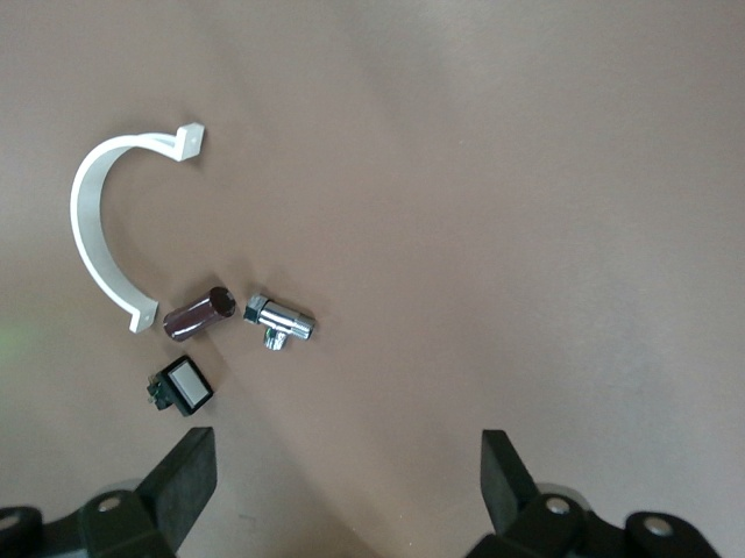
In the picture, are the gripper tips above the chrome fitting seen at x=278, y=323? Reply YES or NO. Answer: NO.
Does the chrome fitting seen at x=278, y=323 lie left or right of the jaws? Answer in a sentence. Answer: To center on the chrome fitting seen at x=278, y=323, the arm must translate left.
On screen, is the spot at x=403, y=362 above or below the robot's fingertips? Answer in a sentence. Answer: The spot at x=403, y=362 appears above the robot's fingertips in the image.
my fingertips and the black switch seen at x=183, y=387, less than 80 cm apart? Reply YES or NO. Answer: YES
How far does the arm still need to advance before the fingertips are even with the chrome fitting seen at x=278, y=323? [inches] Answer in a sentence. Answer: The axial distance from the jaws to the chrome fitting seen at x=278, y=323 is 8.5 in.
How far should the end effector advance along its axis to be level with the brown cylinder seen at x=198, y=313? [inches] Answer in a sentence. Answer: To be level with the brown cylinder seen at x=198, y=313, the gripper must still advance 8.8 in.
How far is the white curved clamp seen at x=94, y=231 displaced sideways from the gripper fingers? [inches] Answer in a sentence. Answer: Centering the tool tip on the white curved clamp seen at x=94, y=231 calls for a sideways translation of 9.7 in left.
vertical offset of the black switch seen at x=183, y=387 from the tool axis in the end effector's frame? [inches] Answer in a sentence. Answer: The up/down move of the end effector in its own frame that lines it up with the black switch seen at x=183, y=387 is 2.3 in down.
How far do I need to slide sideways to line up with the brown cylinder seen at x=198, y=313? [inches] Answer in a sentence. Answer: The left/right gap between the gripper fingers and the brown cylinder seen at x=198, y=313 measures 5.6 in left.
